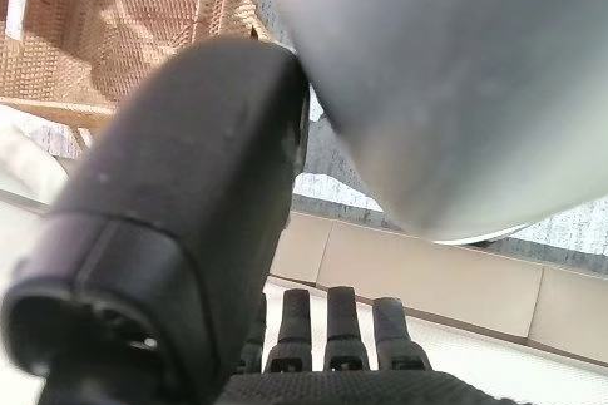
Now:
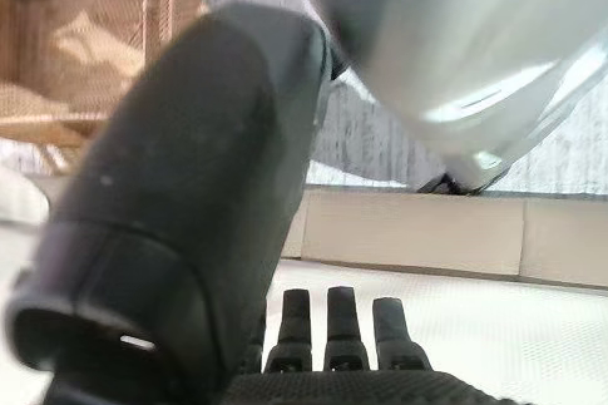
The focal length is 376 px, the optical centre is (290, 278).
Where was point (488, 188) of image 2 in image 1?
[507, 236]
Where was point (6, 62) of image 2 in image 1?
[50, 40]
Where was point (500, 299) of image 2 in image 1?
[507, 366]
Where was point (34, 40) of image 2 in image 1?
[80, 23]
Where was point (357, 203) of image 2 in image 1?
[378, 239]
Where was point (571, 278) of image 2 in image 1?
[577, 348]
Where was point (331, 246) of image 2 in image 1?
[346, 277]
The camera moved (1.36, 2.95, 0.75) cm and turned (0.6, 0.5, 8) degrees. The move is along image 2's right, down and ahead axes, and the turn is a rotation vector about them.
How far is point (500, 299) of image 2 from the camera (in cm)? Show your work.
Match in image 1: (507, 366)
Lens distortion: small
Corrected for the turn = (507, 366) rotated by (-0.6, -0.5, -8) degrees = (513, 339)
Parallax in y = 339 - 299 = 40 px
Pixels from centre = 339 - 278 = 61 px
Depth = (focal length * move down - pixels from centre * move ahead) / parallax = (376 * 2.95 - 61 * 0.75) / 40 = (1109.2 - 45.75) / 40 = 1063.45 / 40 = 26.6 cm
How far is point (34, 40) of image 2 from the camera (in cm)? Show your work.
Match in image 1: (80, 23)
Lens distortion: small
Corrected for the turn = (80, 23) rotated by (-0.6, -0.5, -8) degrees = (44, 59)
Parallax in y = 59 - 40 = 19 px
Pixels from centre = 59 - 278 = -219 px
Depth = (focal length * move down - pixels from centre * move ahead) / parallax = (376 * 2.95 - (-219) * 0.75) / 19 = (1109.2 - (-164.25)) / 19 = 1273.45 / 19 = 67.0 cm
